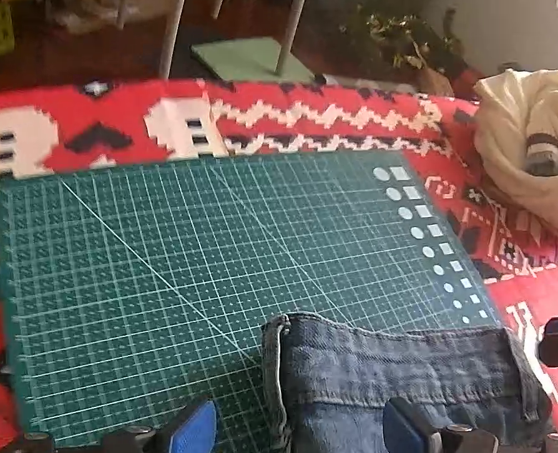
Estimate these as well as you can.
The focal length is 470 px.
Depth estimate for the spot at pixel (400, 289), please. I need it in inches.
It's 11.1in away.
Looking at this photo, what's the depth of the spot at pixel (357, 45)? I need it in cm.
Looks like 150.3cm.
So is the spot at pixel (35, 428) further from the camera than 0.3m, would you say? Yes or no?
no
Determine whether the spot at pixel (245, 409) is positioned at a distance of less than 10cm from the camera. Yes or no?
no
